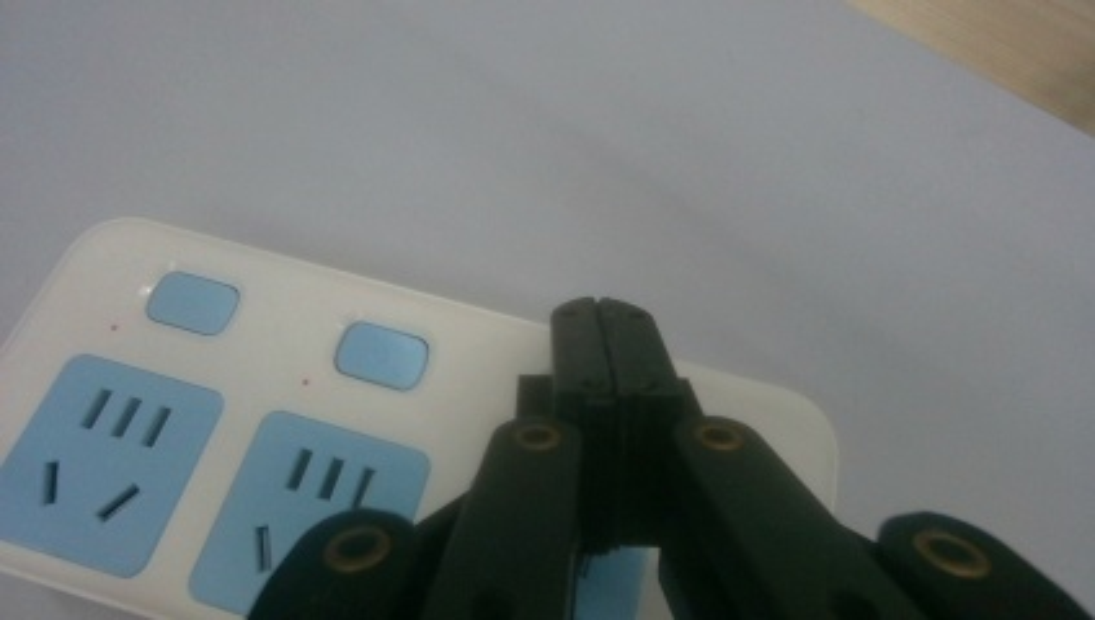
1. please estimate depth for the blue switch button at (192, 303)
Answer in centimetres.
~11.6 cm
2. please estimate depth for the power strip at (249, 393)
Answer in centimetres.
~10.9 cm
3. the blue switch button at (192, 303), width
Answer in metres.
~0.011 m
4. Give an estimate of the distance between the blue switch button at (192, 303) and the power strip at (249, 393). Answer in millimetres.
~25 mm
